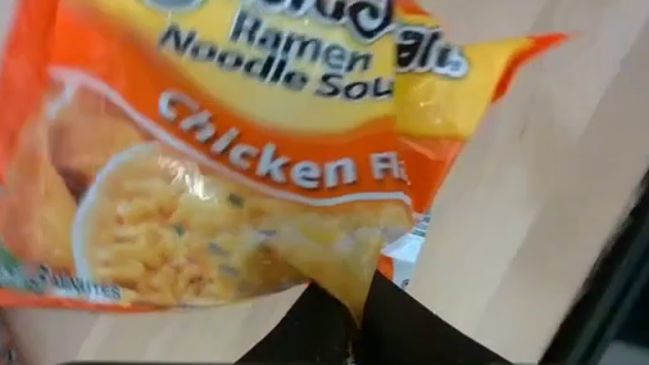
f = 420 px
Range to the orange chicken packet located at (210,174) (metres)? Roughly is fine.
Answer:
Roughly 0.10 m.
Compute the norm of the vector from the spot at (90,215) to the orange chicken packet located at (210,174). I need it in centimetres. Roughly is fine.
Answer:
Looks like 3 cm.
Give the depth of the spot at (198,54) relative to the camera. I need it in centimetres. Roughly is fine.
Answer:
It's roughly 10 cm from the lens.
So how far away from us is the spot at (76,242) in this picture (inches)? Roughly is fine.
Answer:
Maybe 4 in.
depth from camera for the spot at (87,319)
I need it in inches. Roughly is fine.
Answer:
Somewhere near 5 in.
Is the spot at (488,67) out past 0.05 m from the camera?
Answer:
Yes
